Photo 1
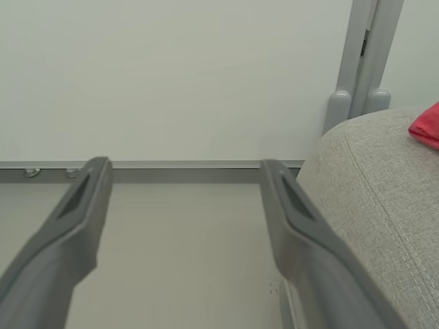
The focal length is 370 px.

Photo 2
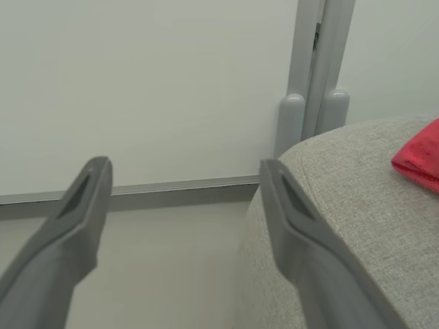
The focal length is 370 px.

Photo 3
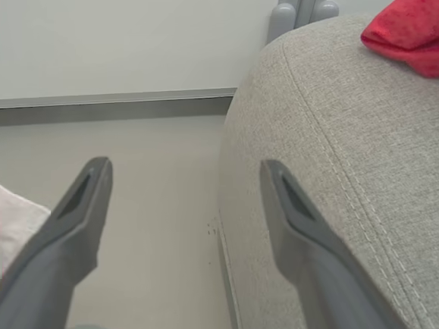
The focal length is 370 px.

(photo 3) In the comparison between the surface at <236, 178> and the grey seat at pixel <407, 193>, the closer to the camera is the grey seat at pixel <407, 193>.
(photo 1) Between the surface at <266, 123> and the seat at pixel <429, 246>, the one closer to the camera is the seat at pixel <429, 246>.
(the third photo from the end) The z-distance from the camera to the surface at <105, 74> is 64.1 centimeters.
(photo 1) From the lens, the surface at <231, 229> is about 71.6 centimeters away.
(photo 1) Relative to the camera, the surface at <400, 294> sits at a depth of 27.7 centimeters.
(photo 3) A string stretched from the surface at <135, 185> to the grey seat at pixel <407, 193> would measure 45.5 centimeters.
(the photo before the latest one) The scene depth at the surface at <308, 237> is 8.7 centimeters.
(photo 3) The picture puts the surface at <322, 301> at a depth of 7.6 centimeters.
